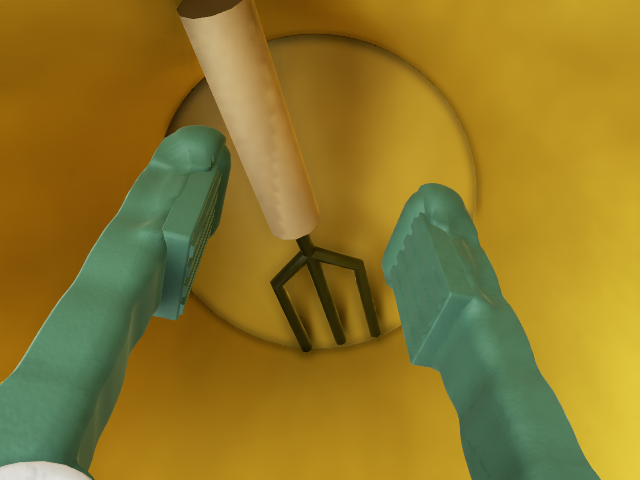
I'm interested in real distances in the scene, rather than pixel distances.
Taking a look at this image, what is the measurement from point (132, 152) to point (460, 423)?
0.798ft

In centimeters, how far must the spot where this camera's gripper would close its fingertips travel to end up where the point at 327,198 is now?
20.0

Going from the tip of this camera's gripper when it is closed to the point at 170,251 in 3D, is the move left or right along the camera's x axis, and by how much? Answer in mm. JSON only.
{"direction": "left", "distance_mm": 25}

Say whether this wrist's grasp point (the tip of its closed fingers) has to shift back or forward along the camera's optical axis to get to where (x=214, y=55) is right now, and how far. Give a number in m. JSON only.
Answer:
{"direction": "forward", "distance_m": 0.045}

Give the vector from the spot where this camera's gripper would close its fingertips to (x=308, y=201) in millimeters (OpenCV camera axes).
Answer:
(-3, -10, 105)

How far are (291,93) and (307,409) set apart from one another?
0.187m

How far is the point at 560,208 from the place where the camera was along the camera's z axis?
0.770ft

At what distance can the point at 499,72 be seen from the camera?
0.221 m

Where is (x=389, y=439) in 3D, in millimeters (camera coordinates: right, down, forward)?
(37, 105, 279)

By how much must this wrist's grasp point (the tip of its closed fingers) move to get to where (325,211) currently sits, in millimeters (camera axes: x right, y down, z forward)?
(6, -10, 201)

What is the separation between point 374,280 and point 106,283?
0.907ft

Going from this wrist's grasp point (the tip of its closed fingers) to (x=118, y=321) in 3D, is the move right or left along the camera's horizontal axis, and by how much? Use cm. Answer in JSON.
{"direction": "left", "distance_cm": 2.8}

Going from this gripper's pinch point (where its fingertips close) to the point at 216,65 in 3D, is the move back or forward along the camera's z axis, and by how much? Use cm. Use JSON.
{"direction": "forward", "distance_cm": 4.8}

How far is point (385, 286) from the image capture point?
0.352 meters

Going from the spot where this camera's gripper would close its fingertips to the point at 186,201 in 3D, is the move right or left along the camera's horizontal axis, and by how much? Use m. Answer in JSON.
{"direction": "left", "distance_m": 0.024}

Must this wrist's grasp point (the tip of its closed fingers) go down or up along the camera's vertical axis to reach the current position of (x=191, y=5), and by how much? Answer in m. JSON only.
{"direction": "up", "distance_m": 0.071}

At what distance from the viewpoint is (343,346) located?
36.5 cm

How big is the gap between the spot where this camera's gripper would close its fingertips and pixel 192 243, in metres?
0.045

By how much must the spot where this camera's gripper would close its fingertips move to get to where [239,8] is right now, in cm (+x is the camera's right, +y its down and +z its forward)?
(-2.4, -6.8, 3.7)

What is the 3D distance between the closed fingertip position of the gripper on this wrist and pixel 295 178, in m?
0.094
